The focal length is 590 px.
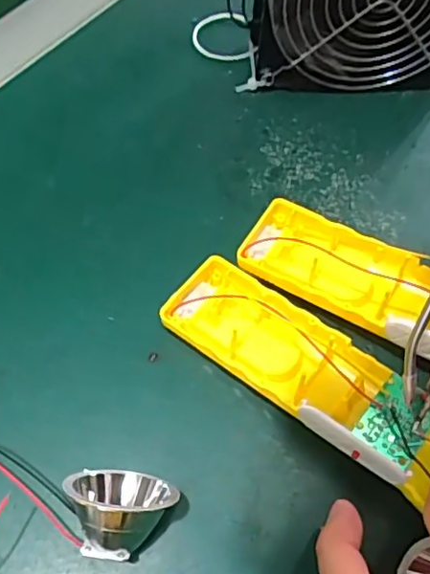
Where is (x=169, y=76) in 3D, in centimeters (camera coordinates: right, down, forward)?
(-2.7, -12.4, 36.6)

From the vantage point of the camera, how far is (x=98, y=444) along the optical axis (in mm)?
256

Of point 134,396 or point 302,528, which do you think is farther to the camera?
point 134,396

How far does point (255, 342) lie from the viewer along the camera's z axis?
0.27 m

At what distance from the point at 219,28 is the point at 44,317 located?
219 mm

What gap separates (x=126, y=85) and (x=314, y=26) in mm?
110

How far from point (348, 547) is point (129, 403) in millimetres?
118

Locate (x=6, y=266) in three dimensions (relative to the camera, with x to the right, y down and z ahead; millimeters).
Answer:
(-106, -9, 299)

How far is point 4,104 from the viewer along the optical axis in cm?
34.3

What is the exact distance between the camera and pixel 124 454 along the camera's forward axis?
0.830 feet

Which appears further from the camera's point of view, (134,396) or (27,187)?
(27,187)

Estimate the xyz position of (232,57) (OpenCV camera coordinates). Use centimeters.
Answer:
(1.0, -13.7, 37.4)

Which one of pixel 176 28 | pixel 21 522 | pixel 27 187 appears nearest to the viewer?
pixel 21 522

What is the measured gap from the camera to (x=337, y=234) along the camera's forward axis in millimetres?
297

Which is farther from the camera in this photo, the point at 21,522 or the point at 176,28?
the point at 176,28

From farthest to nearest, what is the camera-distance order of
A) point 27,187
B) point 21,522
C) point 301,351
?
point 27,187
point 301,351
point 21,522

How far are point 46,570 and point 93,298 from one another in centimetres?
12.8

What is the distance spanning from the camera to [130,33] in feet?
1.24

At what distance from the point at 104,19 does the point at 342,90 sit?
15.3 centimetres

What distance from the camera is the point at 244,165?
33.5 cm

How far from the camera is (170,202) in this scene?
1.060 feet

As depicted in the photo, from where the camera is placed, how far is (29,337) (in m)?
0.28

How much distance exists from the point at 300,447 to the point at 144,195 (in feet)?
0.52
